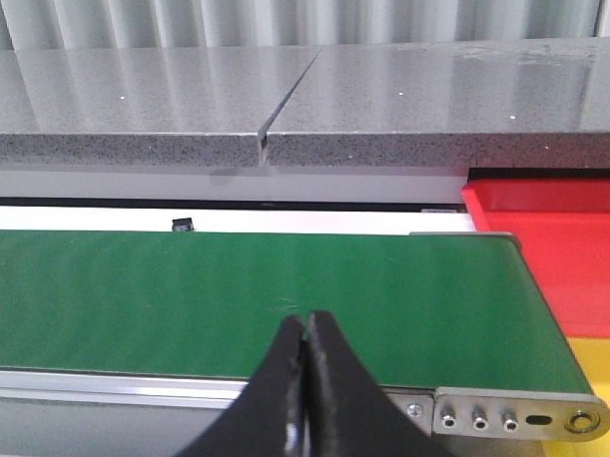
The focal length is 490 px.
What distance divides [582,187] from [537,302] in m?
0.277

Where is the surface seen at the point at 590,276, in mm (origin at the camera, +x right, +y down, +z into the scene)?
(248, 42, 433)

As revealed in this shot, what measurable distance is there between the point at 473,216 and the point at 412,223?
2.86 inches

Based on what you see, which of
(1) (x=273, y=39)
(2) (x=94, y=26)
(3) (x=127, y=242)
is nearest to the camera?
(3) (x=127, y=242)

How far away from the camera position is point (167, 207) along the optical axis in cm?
59.5

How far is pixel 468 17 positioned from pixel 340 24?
0.262 meters

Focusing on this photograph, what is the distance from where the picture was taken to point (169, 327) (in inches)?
11.49

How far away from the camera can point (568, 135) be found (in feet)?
1.575

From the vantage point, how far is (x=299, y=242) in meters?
0.369

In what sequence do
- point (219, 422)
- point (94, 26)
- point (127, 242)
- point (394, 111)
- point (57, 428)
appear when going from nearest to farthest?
point (219, 422), point (57, 428), point (127, 242), point (394, 111), point (94, 26)

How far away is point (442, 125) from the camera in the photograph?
51.8cm

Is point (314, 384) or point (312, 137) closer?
point (314, 384)

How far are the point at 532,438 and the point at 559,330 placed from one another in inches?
2.57

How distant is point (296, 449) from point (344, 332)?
0.719ft

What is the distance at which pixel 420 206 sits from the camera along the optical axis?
559 mm

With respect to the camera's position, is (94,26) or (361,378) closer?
(361,378)

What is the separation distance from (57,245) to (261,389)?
0.352m

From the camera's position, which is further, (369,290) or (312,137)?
(312,137)

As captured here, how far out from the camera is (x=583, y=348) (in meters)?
0.325

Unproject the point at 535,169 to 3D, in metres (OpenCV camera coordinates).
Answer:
(0.243, -0.063, 0.521)

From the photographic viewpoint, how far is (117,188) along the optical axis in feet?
1.945

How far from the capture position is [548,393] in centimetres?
23.7

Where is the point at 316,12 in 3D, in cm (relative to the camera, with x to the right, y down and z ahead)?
(2.5, -44.8, 101.6)
